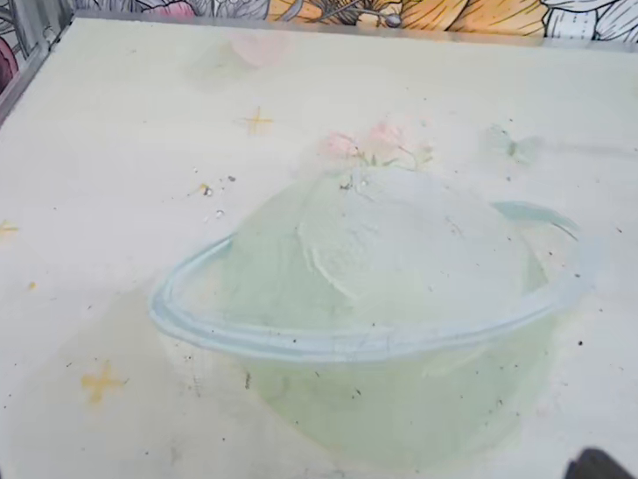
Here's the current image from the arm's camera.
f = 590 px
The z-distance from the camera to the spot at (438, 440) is 31.5 cm.
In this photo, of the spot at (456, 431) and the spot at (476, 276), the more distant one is the spot at (476, 276).
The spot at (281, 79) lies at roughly 48.8 cm from the camera.
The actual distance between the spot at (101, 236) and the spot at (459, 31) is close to 38.5 cm.
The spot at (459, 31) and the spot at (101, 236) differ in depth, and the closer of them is the spot at (101, 236).
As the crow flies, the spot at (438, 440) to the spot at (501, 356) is 5.9 cm.
